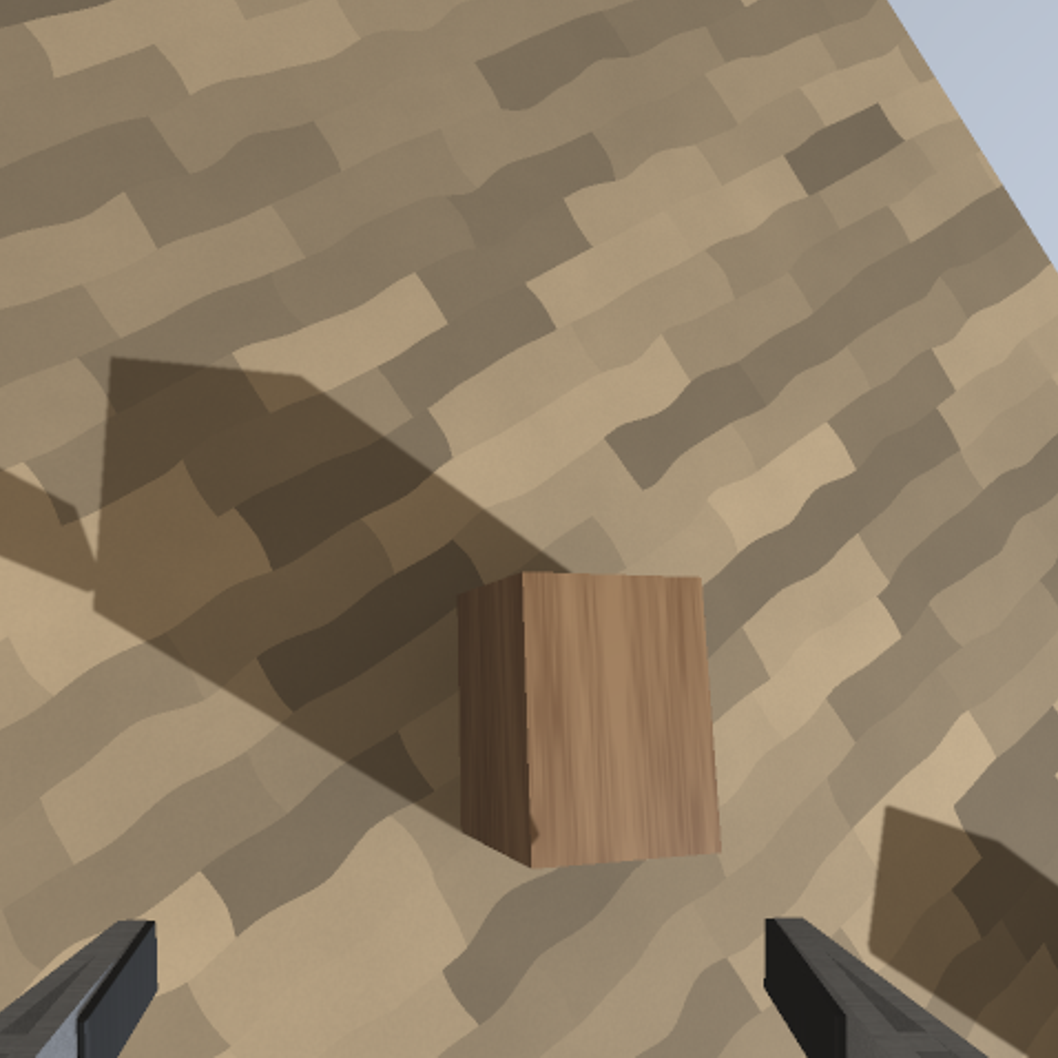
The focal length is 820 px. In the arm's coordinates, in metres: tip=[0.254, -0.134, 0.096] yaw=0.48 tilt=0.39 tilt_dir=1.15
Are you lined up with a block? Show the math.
Block: pixel (587, 718)
Going straight down, the gripper lands at: (397, 893)
Error right in the image ≈ 0.022 m
Error up in the image ≈ 0.032 m
Image right, in the arm's axes = (cos(yaw), sin(yaw)) = (cos(0.48), sin(0.48)) = (0.887, 0.462)
Image up, in the arm's axes = (-sin(yaw), cos(yaw)) = (-0.462, 0.887)
Move = error right × image right + error up × image up = 0.022 × (0.887, 0.462) + 0.032 × (-0.462, 0.887) = (0.005, 0.039) m
Target = tip + move = (0.254, -0.134) + (0.005, 0.039) = (0.259, -0.095) m
Length of the move = √(0.005² + 0.039²) = 0.039 m
Lined up (within 0.02 m)? 0.039 ≥ 0.02, so no
